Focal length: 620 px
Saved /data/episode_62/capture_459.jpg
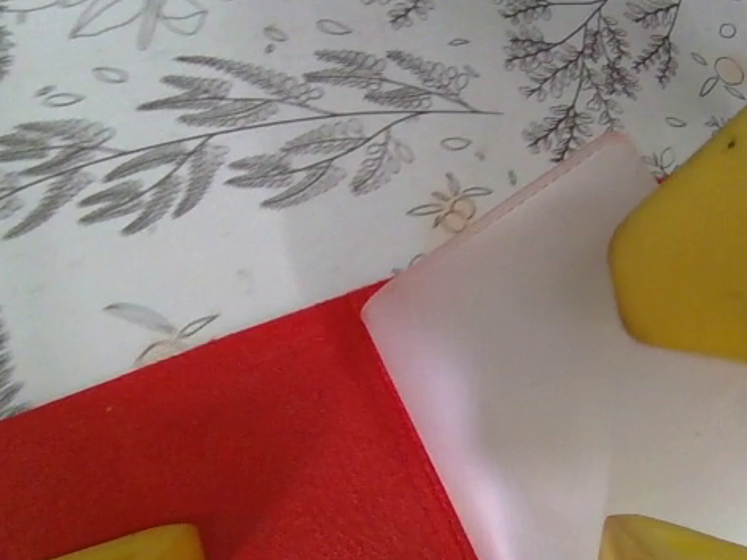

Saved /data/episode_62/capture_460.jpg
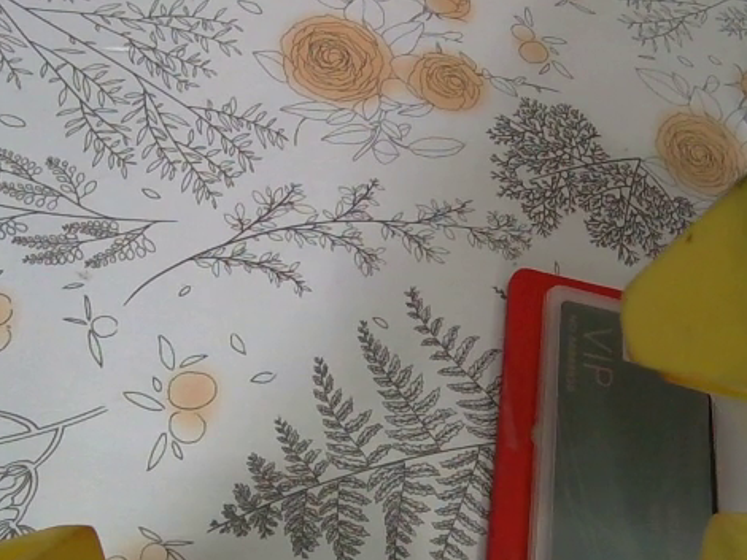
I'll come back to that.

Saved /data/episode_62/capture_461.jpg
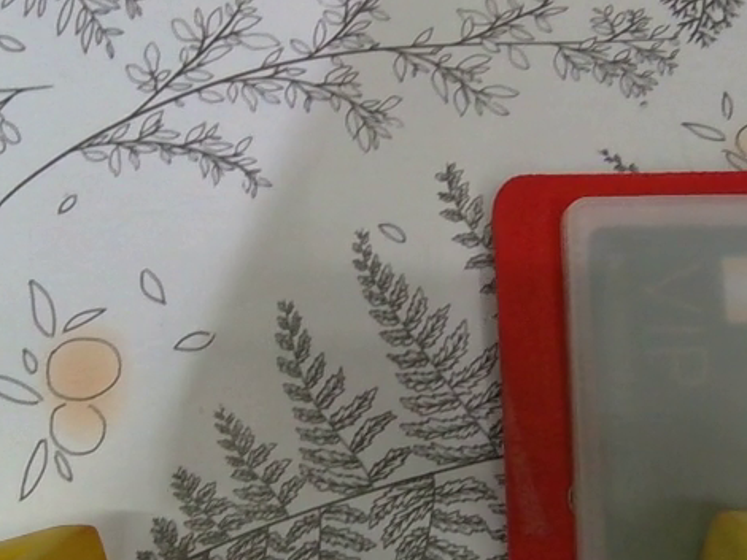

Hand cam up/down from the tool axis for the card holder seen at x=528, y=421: Up.
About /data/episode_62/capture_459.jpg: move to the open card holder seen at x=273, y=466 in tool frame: 21 mm left, 5 mm up and 14 mm forward.
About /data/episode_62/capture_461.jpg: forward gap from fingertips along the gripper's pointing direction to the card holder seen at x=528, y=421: 16 mm.
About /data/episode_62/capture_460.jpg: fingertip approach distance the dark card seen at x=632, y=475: 74 mm.
